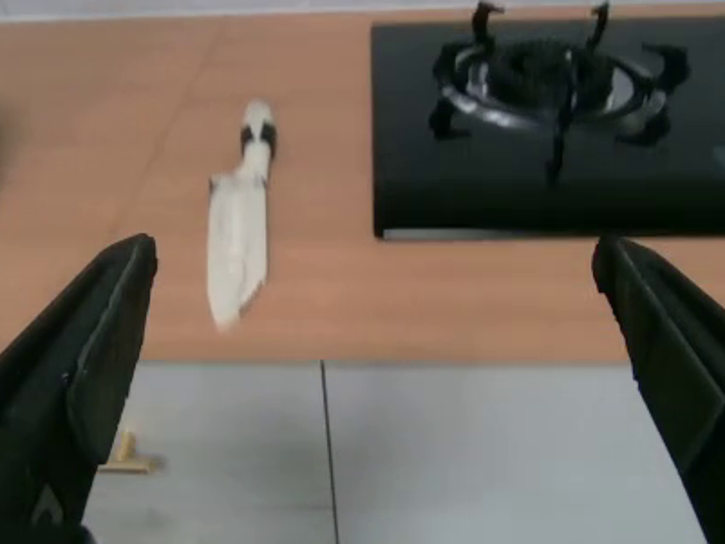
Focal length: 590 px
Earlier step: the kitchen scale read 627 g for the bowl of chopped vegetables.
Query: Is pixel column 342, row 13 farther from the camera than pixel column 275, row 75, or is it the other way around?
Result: pixel column 342, row 13
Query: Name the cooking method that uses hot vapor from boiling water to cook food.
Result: Steaming
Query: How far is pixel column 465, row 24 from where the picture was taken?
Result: 689 mm
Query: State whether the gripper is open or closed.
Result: Open
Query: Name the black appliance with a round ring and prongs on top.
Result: A gas stove
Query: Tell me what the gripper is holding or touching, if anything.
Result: Nothing
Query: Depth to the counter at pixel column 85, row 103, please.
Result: 575 mm
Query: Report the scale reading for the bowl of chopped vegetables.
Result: The scale read 627 g.
